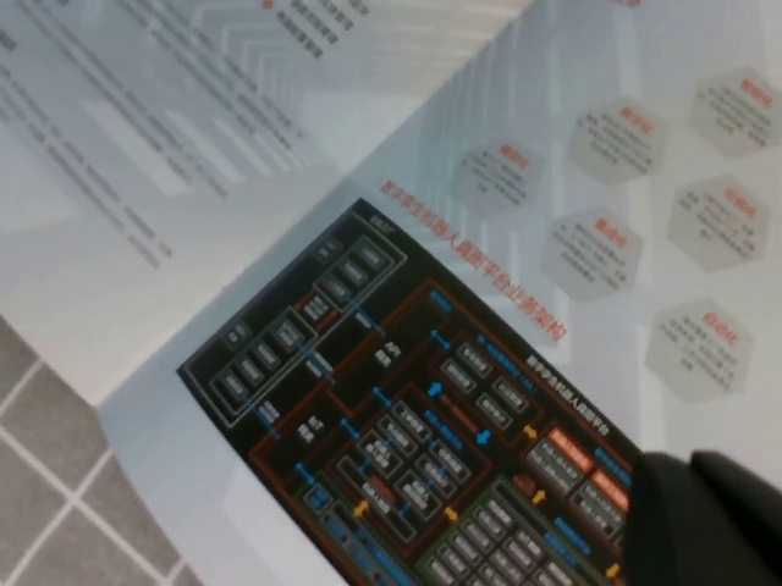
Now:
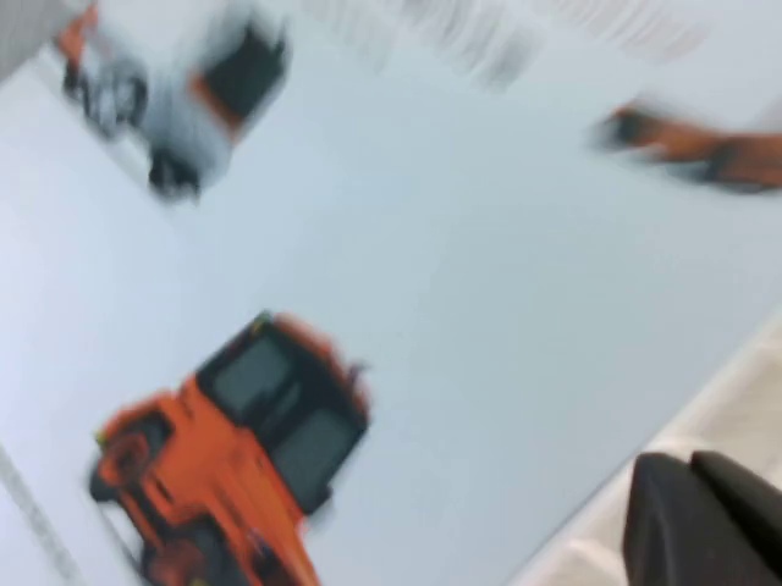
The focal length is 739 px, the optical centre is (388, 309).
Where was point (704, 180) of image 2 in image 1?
out of view
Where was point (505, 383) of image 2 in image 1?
[685, 426]
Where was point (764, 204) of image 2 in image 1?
out of view
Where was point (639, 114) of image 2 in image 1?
out of view
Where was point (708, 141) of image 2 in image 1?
out of view
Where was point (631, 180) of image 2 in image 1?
out of view
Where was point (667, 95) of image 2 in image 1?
out of view
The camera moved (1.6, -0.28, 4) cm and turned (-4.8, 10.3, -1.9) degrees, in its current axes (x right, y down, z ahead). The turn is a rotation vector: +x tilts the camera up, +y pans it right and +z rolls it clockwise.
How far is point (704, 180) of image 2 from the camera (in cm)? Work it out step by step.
Match in image 1: out of view, so can't triangulate
Estimated depth: about 23.2 cm
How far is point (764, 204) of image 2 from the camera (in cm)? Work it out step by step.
Match in image 1: out of view, so can't triangulate
Estimated depth: about 23.1 cm
